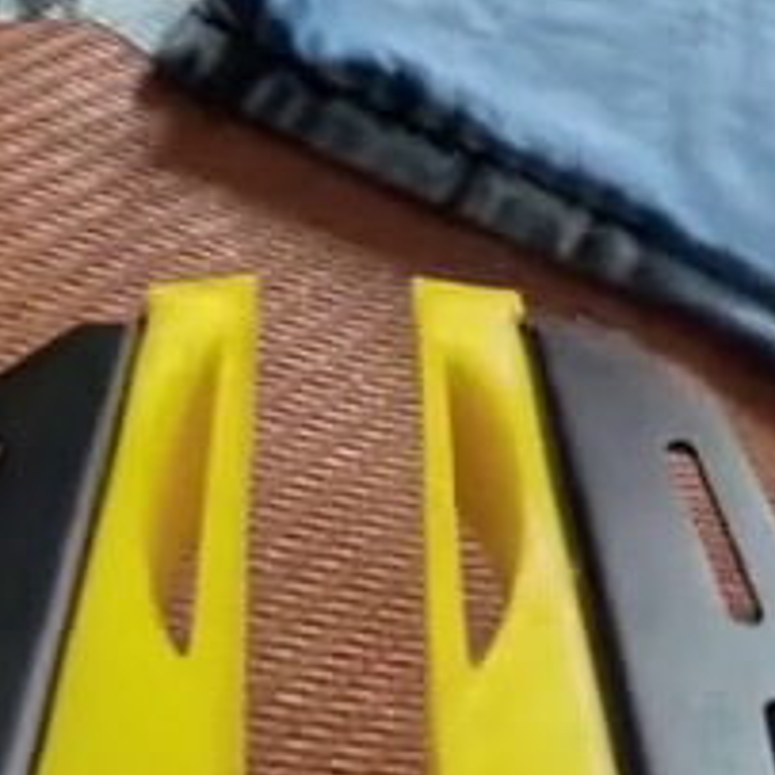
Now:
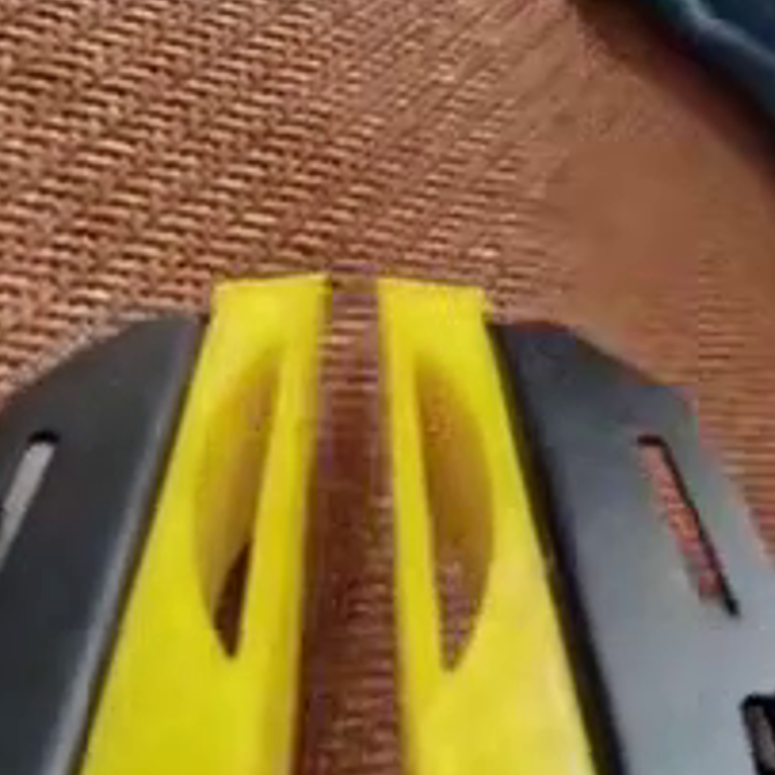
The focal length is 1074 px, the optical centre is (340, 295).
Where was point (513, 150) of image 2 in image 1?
out of view
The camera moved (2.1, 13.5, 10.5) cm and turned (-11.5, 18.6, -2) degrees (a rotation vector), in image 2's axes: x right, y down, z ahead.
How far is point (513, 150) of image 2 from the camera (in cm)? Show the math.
In image 1: out of view, so can't triangulate
Depth ≈ 38.3 cm
